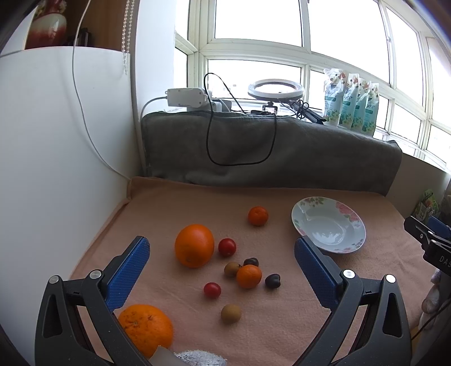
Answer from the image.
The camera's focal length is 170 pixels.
> To pick up the large orange at (x=194, y=243), how wide is it across?
roughly 0.061 m
> Is the large orange at (x=194, y=243) farther from the camera than the flowered plate, or is it the other way around?
the flowered plate
